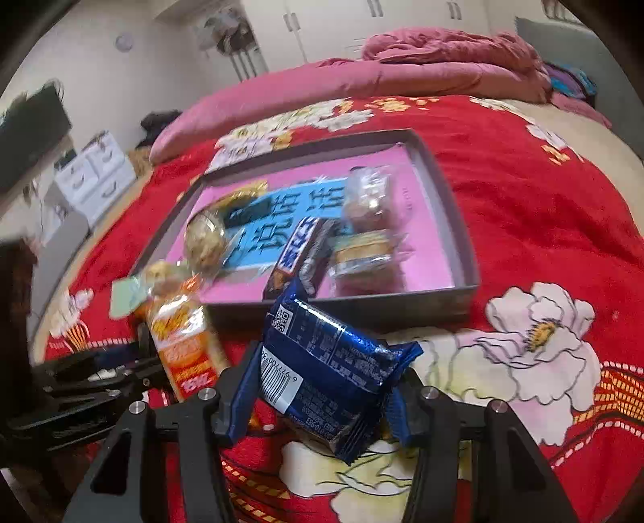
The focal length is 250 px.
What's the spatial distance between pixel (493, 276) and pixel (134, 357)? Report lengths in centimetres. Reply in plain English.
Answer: The distance from pixel (493, 276) to pixel (134, 357) is 27.7 centimetres.
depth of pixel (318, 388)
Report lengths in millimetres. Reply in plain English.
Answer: From where the picture was taken, pixel (318, 388) is about 93 millimetres away.
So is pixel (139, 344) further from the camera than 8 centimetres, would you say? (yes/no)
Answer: yes
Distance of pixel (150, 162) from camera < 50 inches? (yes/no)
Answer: yes
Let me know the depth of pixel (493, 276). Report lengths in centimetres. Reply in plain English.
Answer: Seen from the camera, pixel (493, 276) lies at a depth of 13.5 centimetres.
